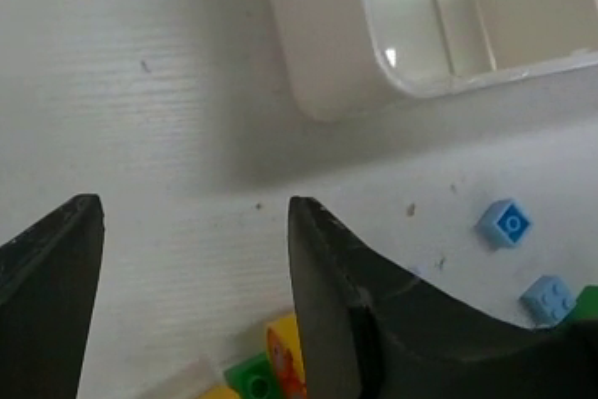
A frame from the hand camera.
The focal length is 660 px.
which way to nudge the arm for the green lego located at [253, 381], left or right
right
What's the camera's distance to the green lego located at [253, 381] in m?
0.246 meters
